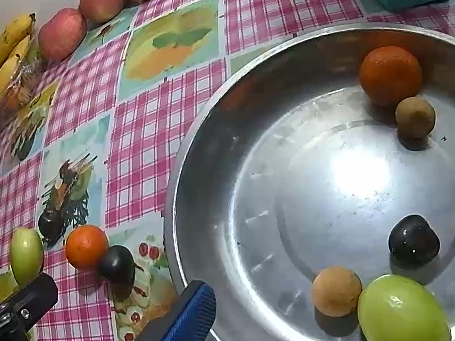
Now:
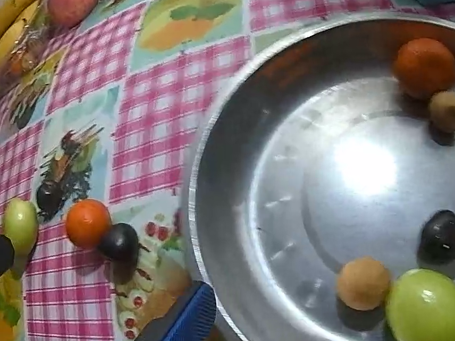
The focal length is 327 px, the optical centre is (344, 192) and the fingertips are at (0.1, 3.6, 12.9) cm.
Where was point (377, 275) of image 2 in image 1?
[348, 283]
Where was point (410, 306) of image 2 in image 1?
[378, 312]
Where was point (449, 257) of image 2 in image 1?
[420, 261]
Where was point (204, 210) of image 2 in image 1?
[186, 229]
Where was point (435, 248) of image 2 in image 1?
[405, 254]
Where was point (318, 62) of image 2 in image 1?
[289, 79]
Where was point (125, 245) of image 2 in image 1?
[120, 265]
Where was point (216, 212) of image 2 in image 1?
[197, 231]
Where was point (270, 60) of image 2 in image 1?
[241, 81]
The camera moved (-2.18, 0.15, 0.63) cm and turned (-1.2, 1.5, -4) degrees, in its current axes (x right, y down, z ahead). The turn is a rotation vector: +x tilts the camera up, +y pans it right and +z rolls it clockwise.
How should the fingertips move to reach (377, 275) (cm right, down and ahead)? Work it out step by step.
In image 1: (348, 283)
Lens distortion: small
Without the rotation = (348, 283) rotated by (1.2, -1.5, 4) degrees = (333, 275)
Disparity in x = 333 - 377 = -44 px
Pixels from centre = 333 - 344 = -11 px
Depth = (focal length * move right - pixels from centre * move ahead) / disparity = (327 * (-2.18) - (-11) * 0.63) / (-44) = (-712.86 - (-6.93)) / (-44) = -705.93 / (-44) = 16.0 cm
Right of the camera = (x - centre x) * depth / focal length = (377 - 344) * 16.0 / 327 = 1.6 cm
Down from the camera = (y - centre y) * depth / focal length = (275 - 192) * 16.0 / 327 = 4.1 cm
From the fingertips = (right, down, depth) - fingertips = (1.6, 4.1, 16.0) - (0.1, 3.6, 12.9) = (1.5, 0.5, 3.1) cm
Is that point where the fingertips would close? no
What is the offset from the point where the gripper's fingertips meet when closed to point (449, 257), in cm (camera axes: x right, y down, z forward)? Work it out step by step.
In image 1: (420, 261)
Lens distortion: too large to triangulate
Depth ~ 16.1 cm
Right of the camera ~ 5.5 cm
Down from the camera ~ 3.4 cm
From the fingertips = (right, down, depth) - fingertips = (5.5, 3.4, 16.1) - (0.1, 3.6, 12.9) = (5.4, -0.2, 3.2) cm
Is that point where the fingertips would close? no
